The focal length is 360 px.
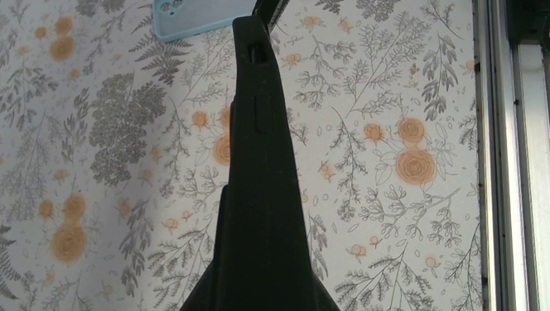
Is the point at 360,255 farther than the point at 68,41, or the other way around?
the point at 68,41

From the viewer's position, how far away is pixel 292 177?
0.071m

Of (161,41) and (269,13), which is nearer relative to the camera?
(269,13)

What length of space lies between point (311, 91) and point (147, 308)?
302 millimetres

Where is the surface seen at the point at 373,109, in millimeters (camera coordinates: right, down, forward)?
(110, -52, 410)

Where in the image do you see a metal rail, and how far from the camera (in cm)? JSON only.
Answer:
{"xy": [530, 195], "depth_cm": 36.4}

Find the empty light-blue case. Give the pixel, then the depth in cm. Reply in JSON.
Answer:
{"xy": [207, 4], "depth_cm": 47.7}

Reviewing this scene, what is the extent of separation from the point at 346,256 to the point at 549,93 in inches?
10.80

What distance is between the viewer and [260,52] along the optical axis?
0.366ft

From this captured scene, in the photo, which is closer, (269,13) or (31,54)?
(269,13)

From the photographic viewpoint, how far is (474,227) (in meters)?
0.363

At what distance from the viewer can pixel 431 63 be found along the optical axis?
41.7cm

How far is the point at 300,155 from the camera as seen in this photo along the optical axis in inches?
15.96

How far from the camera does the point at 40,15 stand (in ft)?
1.701

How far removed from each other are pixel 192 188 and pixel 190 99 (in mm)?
114

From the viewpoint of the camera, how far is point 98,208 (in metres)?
0.417

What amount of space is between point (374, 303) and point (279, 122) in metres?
0.326

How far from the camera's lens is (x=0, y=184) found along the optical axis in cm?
44.3

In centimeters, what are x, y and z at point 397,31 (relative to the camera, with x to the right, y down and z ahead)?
(14.6, -14.9, 43.4)
